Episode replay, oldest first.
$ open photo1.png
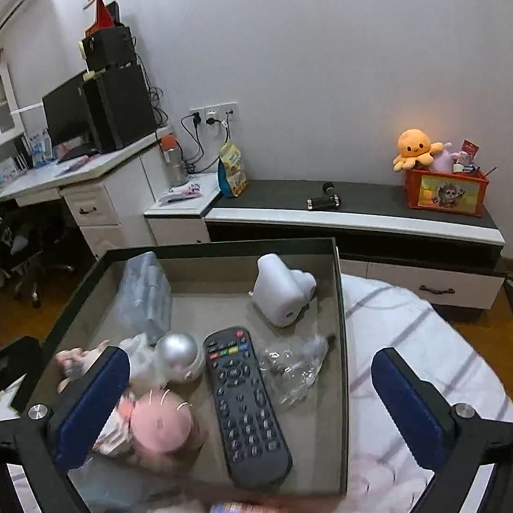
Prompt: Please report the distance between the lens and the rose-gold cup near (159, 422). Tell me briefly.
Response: 16.5 cm from the camera.

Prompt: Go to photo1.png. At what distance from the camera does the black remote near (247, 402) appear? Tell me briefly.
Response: Estimated at 20.4 cm.

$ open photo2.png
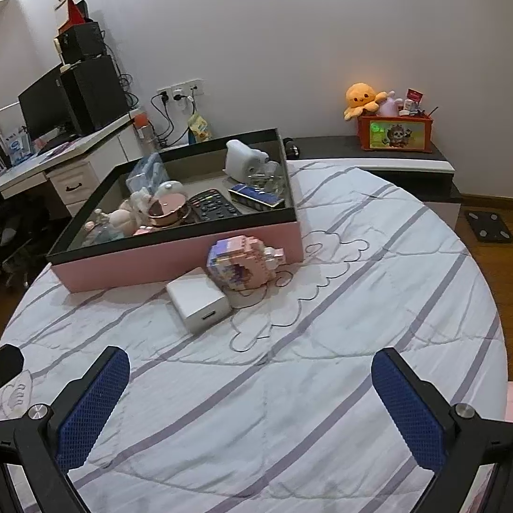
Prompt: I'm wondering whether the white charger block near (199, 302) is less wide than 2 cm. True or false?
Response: false

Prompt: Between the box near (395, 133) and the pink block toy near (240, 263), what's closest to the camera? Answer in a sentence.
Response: The pink block toy is nearer.

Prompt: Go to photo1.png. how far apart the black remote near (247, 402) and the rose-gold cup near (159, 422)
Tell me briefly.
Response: 7.0 cm or so.

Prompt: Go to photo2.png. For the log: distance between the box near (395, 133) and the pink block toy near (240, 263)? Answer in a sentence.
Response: It comes to 113.5 cm.

